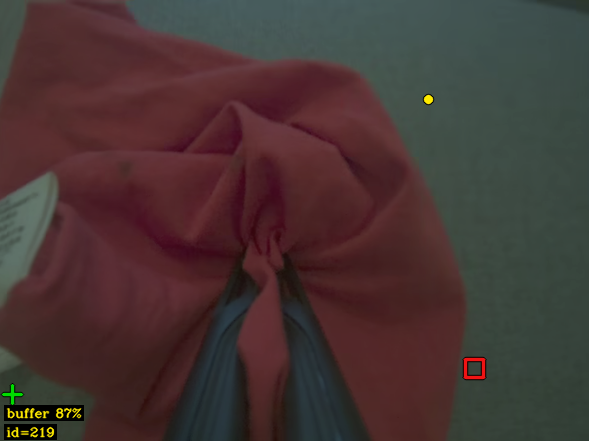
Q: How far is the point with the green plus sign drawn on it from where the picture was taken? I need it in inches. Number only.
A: 4.2
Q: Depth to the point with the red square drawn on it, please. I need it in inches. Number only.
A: 5.3
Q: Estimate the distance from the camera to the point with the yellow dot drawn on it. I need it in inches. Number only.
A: 7.7
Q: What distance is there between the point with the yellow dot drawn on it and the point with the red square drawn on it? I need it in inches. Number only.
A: 6.0
